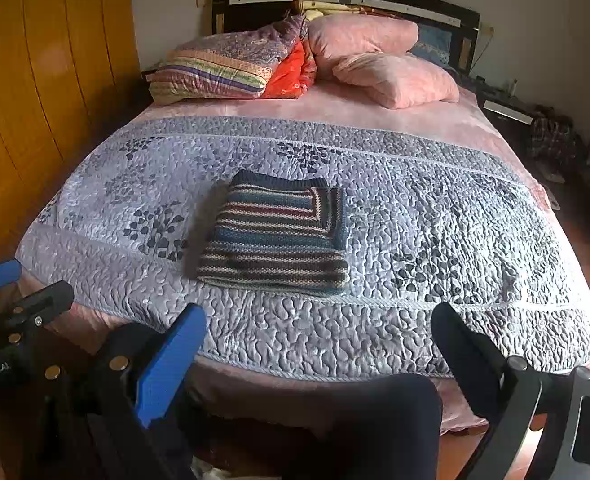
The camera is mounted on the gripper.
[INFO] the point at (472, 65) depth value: 54.7 in
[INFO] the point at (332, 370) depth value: 15.0 in
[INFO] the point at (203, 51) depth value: 34.8 in
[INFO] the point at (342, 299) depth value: 18.4 in
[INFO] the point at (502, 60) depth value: 49.2 in
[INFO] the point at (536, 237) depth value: 21.4 in
